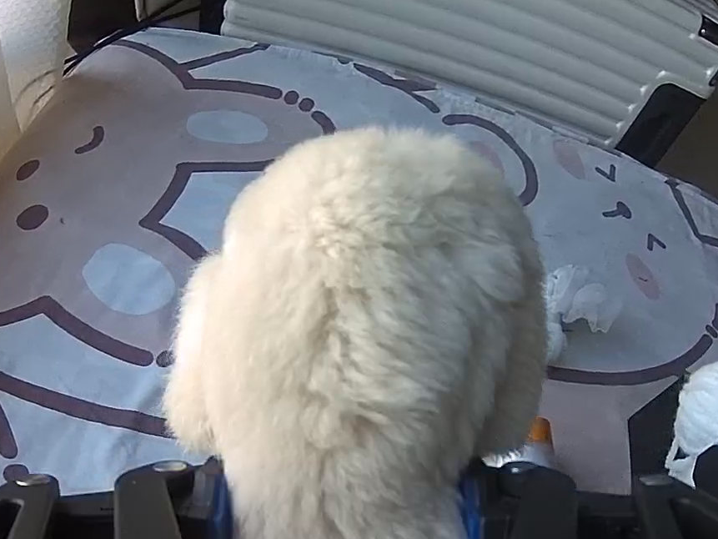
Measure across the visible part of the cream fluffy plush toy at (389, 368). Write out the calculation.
Real span ≈ 7.9 cm
Edges: (168, 385), (544, 357)
Apparent span = √((544 − 168)² + (385 − 357)²) = 377 px
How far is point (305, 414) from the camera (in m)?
0.104
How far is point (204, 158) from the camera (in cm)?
46.8
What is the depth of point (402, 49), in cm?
55.7
